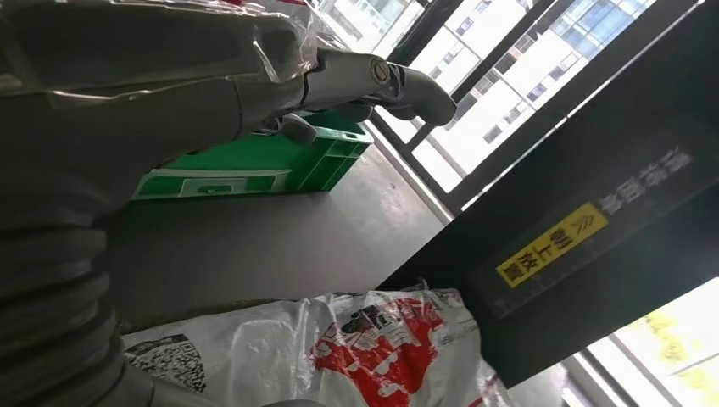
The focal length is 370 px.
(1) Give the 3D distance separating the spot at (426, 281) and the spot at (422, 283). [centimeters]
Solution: 0.5 cm
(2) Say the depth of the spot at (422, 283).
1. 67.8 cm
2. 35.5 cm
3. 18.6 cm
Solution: 2
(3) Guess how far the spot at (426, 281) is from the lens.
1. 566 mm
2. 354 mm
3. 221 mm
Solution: 2
